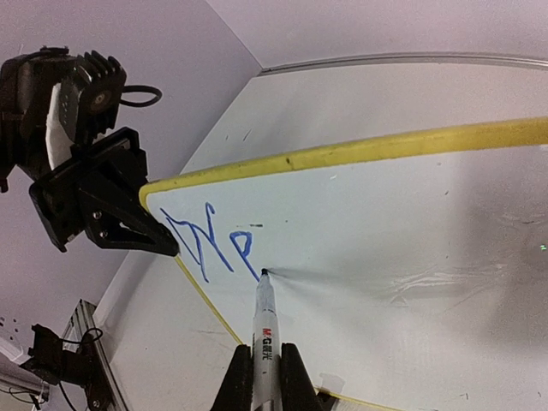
Report the depth value at the white marker at (265,330). 4.0 in.
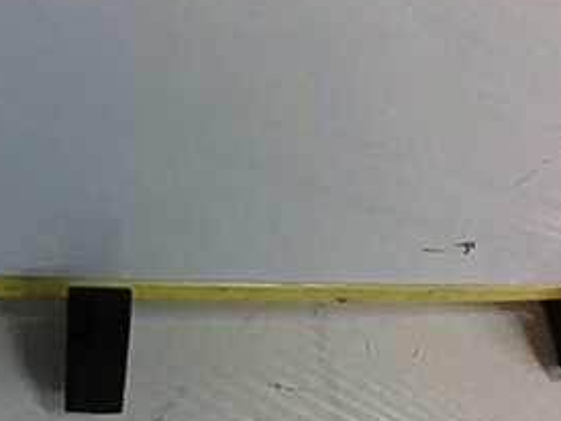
Report the depth value at the point at (453,225). 6.6 in.
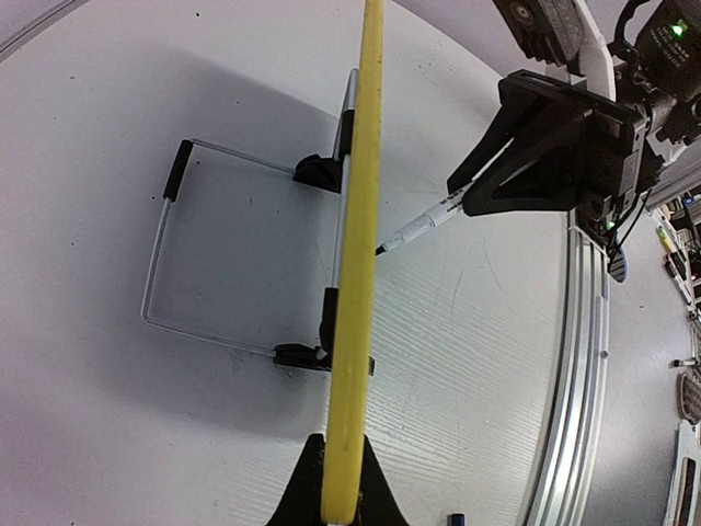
Report the depth value at the point at (611,173). 6.7 in.
